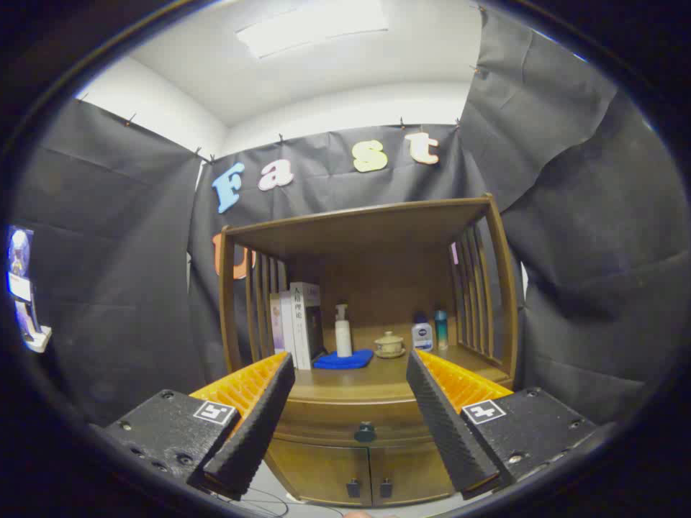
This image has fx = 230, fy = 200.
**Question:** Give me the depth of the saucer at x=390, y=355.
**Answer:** About 29.0 inches

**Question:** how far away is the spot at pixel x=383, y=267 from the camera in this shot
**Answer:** About 36.3 inches

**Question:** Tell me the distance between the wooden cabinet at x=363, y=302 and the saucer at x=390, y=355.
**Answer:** About 10.7 inches

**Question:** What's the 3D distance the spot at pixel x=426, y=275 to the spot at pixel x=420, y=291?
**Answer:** About 3.1 inches

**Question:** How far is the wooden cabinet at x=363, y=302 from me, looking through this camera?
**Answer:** About 35.9 inches

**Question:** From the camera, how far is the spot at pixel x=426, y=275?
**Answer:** About 34.8 inches

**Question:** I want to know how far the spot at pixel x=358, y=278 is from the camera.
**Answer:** About 36.7 inches

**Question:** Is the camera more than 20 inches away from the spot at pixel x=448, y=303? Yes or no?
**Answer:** Yes

